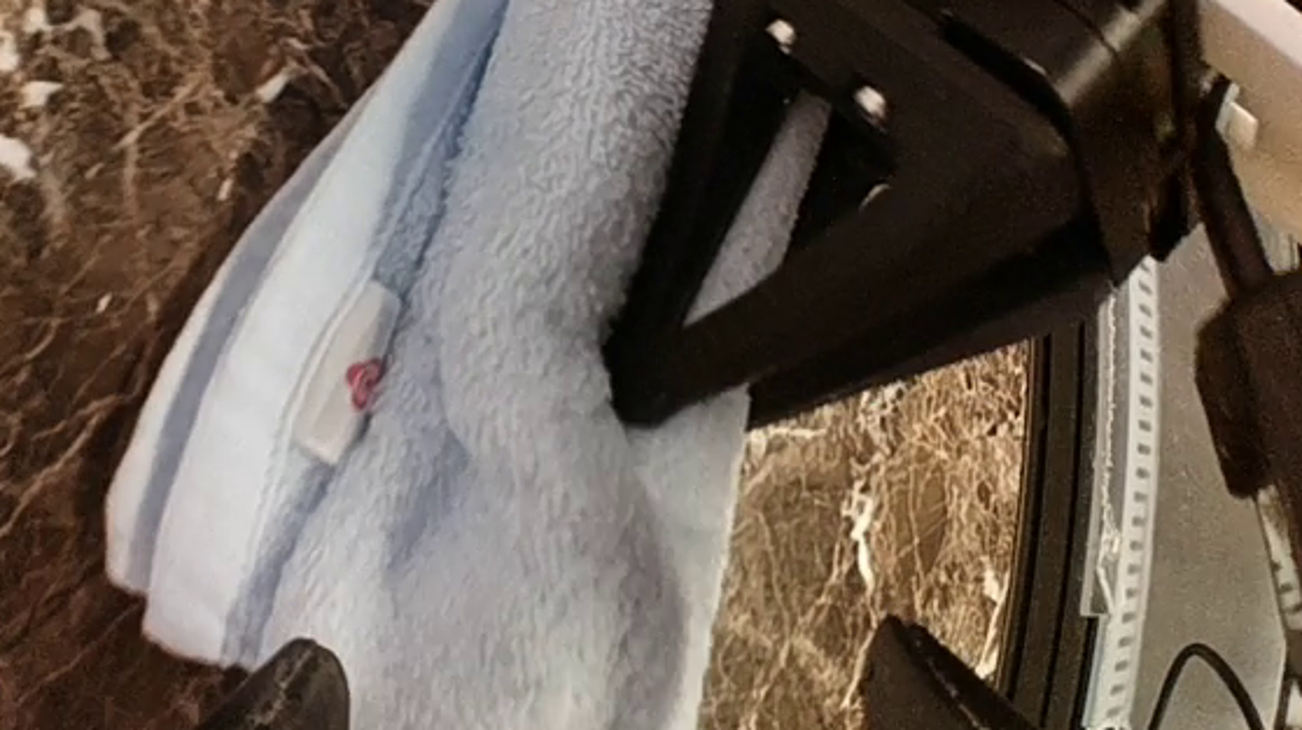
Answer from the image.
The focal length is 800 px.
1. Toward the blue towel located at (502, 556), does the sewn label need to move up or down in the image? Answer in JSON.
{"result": "down"}
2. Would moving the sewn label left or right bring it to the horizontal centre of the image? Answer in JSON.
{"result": "right"}
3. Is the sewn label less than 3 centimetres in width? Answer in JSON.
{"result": true}
